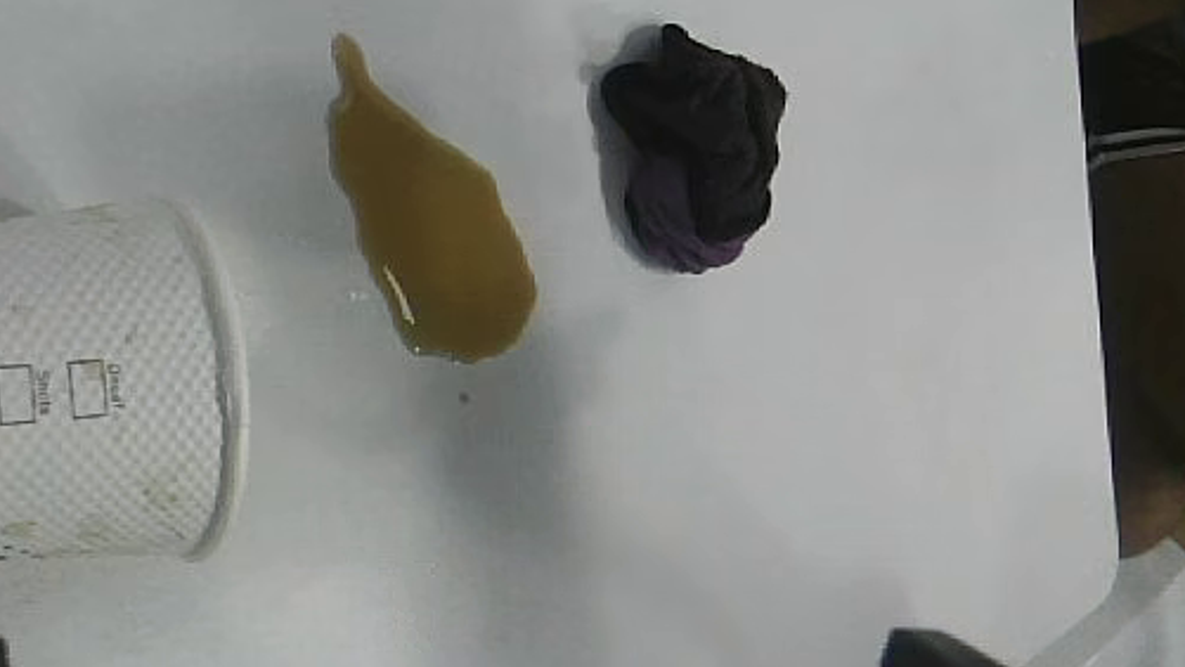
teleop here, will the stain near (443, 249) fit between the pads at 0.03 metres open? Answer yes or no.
No
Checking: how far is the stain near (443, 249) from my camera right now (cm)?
38.9 centimetres or so.
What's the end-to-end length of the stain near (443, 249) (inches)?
It comes to about 4.3 inches.
